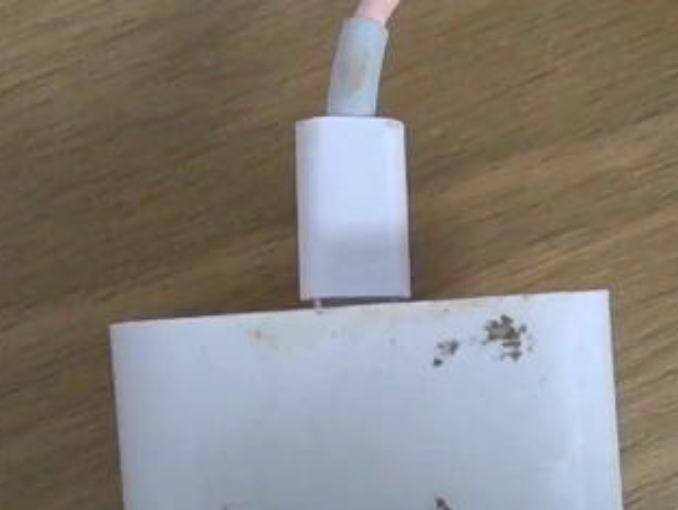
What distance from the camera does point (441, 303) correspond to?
6.8 centimetres

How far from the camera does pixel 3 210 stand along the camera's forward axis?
0.099 meters

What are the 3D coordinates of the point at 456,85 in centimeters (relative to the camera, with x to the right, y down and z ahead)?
(1.4, -1.9, 9.8)

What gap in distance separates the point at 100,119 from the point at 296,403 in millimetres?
48

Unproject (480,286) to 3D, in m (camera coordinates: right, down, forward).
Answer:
(0.016, 0.004, 0.098)

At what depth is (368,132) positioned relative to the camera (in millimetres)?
77

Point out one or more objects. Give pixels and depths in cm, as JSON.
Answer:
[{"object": "white connector", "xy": [353, 204], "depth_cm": 7.7}]

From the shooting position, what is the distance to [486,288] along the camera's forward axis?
0.320 ft

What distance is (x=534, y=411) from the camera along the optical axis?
6.8cm

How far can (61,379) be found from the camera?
0.098 metres

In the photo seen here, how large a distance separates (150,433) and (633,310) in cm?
5.8

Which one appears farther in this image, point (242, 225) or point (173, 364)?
point (242, 225)

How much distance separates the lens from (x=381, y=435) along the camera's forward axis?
2.62 inches

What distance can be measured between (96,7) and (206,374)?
0.052 meters

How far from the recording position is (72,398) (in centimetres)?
9.8

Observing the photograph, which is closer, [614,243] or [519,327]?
[519,327]

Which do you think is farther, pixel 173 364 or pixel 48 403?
pixel 48 403

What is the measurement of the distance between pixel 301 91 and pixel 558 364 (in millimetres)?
46
